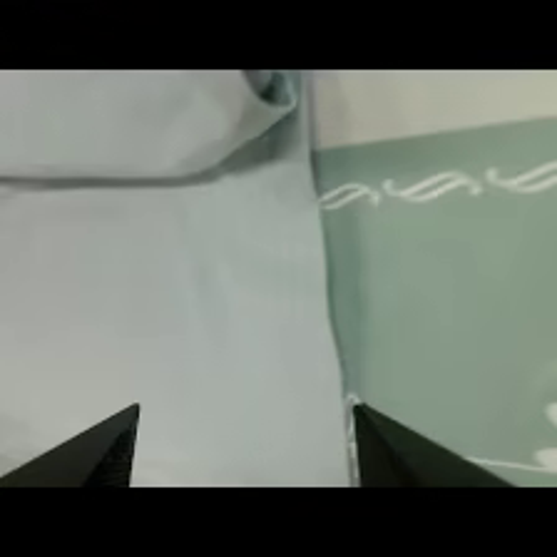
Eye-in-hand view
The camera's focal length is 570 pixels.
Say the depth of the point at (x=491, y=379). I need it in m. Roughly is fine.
Approximately 0.24 m
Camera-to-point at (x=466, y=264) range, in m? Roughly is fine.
Approximately 0.23 m
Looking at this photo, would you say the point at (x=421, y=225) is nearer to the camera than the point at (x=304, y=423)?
Yes
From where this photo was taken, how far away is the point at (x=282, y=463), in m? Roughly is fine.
Approximately 0.32 m
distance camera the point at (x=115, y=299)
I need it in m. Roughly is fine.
Approximately 0.34 m
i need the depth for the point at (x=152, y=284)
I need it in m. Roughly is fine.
Approximately 0.32 m
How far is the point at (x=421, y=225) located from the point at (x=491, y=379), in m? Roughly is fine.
Approximately 0.07 m
